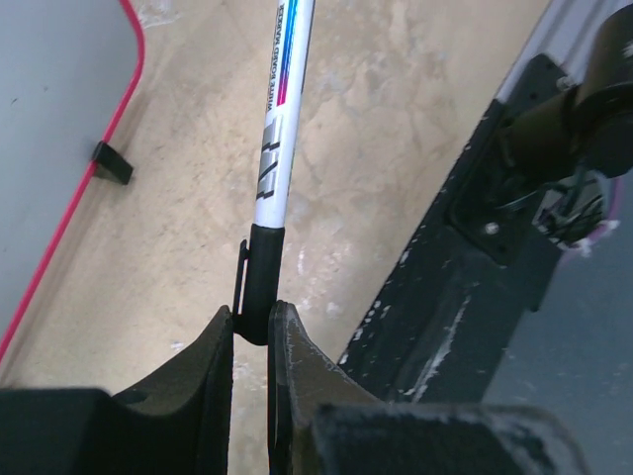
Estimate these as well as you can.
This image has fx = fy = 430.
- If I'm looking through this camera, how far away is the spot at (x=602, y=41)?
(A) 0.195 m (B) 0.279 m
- (B)
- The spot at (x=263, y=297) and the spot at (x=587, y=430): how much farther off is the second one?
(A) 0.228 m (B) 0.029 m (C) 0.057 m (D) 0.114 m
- (A)
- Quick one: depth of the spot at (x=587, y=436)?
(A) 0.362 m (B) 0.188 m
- (A)
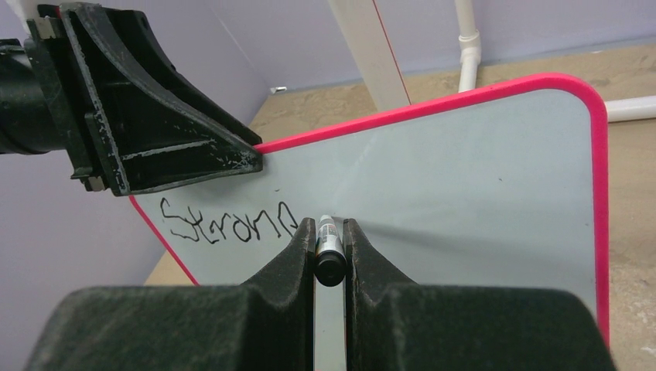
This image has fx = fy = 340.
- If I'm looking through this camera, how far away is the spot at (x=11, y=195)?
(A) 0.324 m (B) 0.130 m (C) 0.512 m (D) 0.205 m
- (C)
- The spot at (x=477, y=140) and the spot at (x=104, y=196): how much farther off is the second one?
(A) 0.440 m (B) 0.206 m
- (A)
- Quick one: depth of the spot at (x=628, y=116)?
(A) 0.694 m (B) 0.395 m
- (B)
